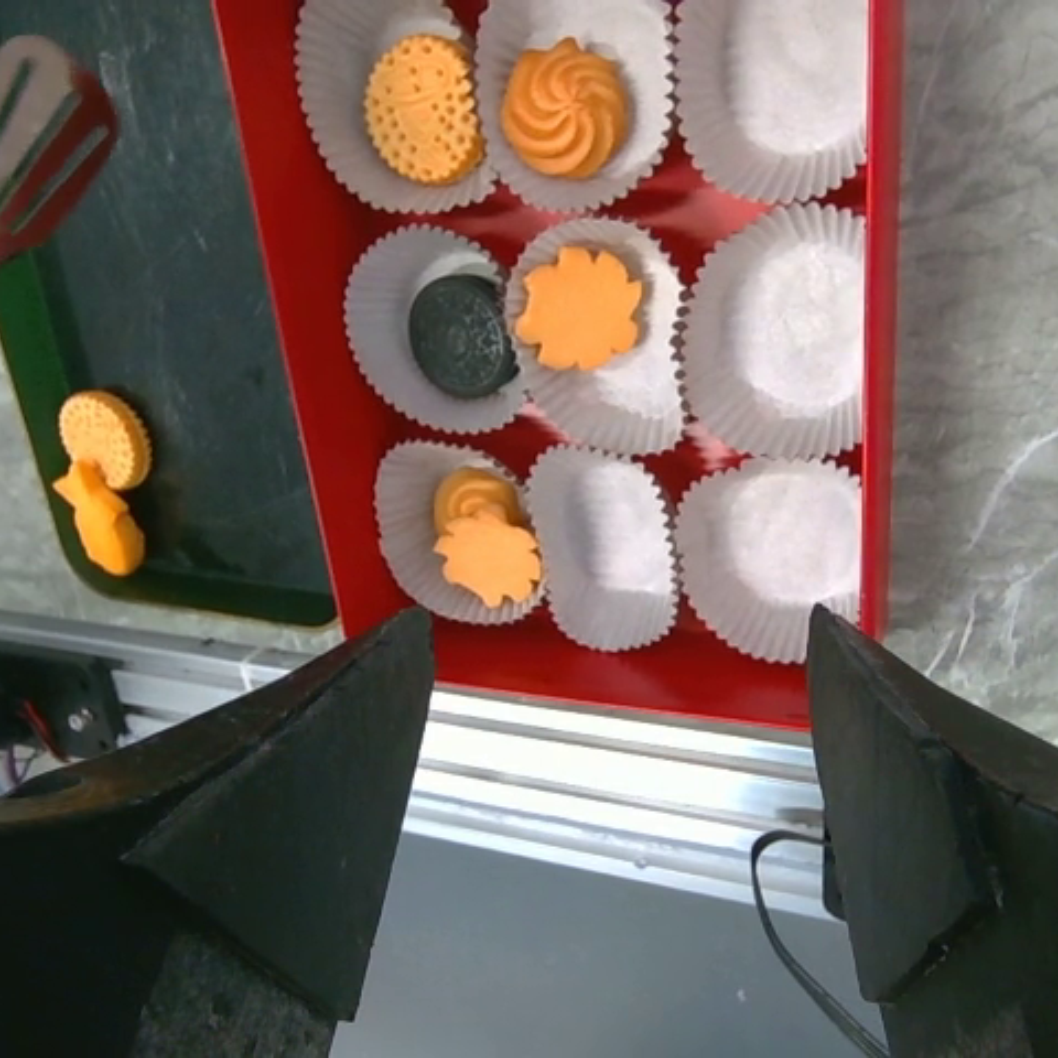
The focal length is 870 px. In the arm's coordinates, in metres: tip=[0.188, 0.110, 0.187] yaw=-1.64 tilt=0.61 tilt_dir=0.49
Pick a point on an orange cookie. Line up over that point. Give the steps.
Orange cookie: pixel (419, 109)
Where the gripper would land: (809, 410)
Offset right in the picture ≈ -0.139 m
Offset up in the picture ≈ 0.099 m
Picture right, in the arm's axes = (cos(yaw), sin(yaw)) = (cos(-1.64), sin(-1.64)) = (-0.069, -0.998)
Picture up, in the arm's axes = (-sin(yaw), cos(yaw)) = (0.998, -0.069)
Move = offset right × picture right + offset up × picture up = -0.139 × (-0.069, -0.998) + 0.099 × (0.998, -0.069) = (0.108, 0.132) m
New position = tip + move = (0.188, 0.110) + (0.108, 0.132) = (0.296, 0.242) m
Distance to move = √(0.108² + 0.132²) = 0.171 m
Already lined up (within 0.02 m)? 0.171 ≥ 0.02, so no
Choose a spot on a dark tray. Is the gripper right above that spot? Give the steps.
Dark tray: pixel (146, 307)
Where the gripper would land: (809, 410)
Offset right in the picture ≈ -0.302 m
Offset up in the picture ≈ 0.024 m
Picture right, in the arm's axes = (cos(yaw), sin(yaw)) = (cos(-1.64), sin(-1.64)) = (-0.069, -0.998)
Picture up, in the arm's axes = (-sin(yaw), cos(yaw)) = (0.998, -0.069)
Move = offset right × picture right + offset up × picture up = -0.302 × (-0.069, -0.998) + 0.024 × (0.998, -0.069) = (0.045, 0.300) m
New position = tip + move = (0.188, 0.110) + (0.045, 0.300) = (0.233, 0.410) m
Distance to move = √(0.045² + 0.300²) = 0.303 m
Lined up (within 0.02 m)? 0.303 ≥ 0.02, so no
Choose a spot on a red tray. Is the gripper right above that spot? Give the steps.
Red tray: pixel (316, 230)
Where the gripper would land: (809, 410)
Offset right in the picture ≈ -0.173 m
Offset up in the picture ≈ 0.059 m
Picture right, in the arm's axes = (cos(yaw), sin(yaw)) = (cos(-1.64), sin(-1.64)) = (-0.069, -0.998)
Picture up, in the arm's axes = (-sin(yaw), cos(yaw)) = (0.998, -0.069)
Move = offset right × picture right + offset up × picture up = -0.173 × (-0.069, -0.998) + 0.059 × (0.998, -0.069) = (0.071, 0.169) m
New position = tip + move = (0.188, 0.110) + (0.071, 0.169) = (0.259, 0.279) m
Distance to move = √(0.071² + 0.169²) = 0.183 m
Lined up (within 0.02 m)? 0.183 ≥ 0.02, so no
